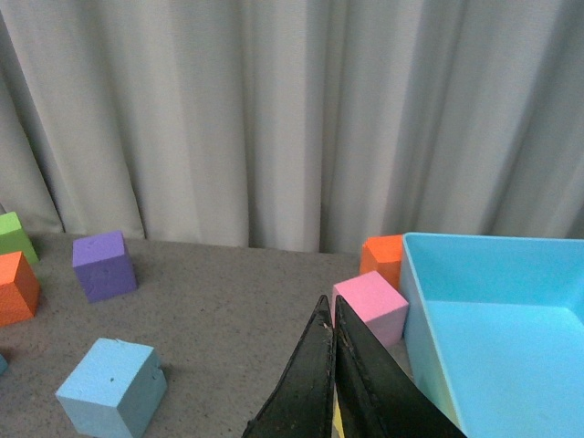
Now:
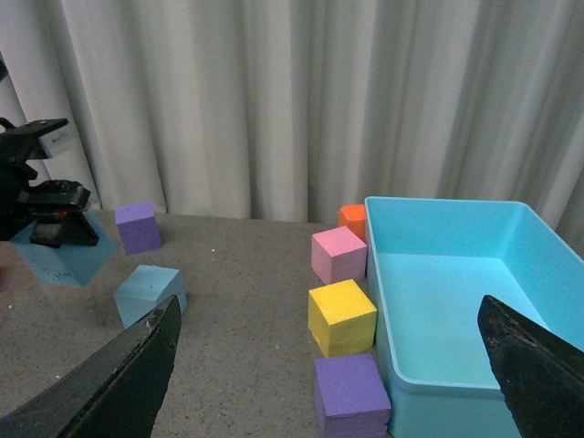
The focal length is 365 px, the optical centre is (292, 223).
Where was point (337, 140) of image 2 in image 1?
[359, 153]
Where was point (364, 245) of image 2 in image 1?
[404, 303]
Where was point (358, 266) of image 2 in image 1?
[394, 328]
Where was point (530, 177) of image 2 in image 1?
out of view
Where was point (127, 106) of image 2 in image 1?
[87, 108]
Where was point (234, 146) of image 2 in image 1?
[228, 160]
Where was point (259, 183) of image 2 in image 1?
[260, 204]
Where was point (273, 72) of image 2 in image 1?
[281, 65]
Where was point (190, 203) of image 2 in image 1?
[173, 226]
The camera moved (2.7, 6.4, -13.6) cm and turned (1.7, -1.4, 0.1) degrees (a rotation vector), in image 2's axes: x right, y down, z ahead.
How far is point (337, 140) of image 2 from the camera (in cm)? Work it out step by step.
Match in image 1: (359, 153)
Lens distortion: small
Corrected for the turn = (359, 153) rotated by (-1.7, 1.4, -0.1) degrees = (368, 164)
Parallax in x = 368 − 337 = 31 px
Pixels from centre = 368 − 292 = 76 px
Depth = (focal length × move right − pixels from centre × move ahead) ÷ parallax = (365 × 2.7 − 76 × (-13.6)) ÷ 31 = (985.5 − (-1033.6)) ÷ 31 = 2019.1 ÷ 31 = 65.1 cm
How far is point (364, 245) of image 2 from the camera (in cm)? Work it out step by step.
Match in image 1: (404, 303)
Lens distortion: small
Corrected for the turn = (404, 303) rotated by (-1.7, 1.4, -0.1) degrees = (415, 315)
Parallax in y = 315 − 245 = 70 px
Pixels from centre = 315 − 223 = 92 px
Depth = (focal length × move down − pixels from centre × move ahead) ÷ parallax = (365 × 6.4 − 92 × (-13.6)) ÷ 70 = (2336 − (-1251.2)) ÷ 70 = 3587.2 ÷ 70 = 51.2 cm
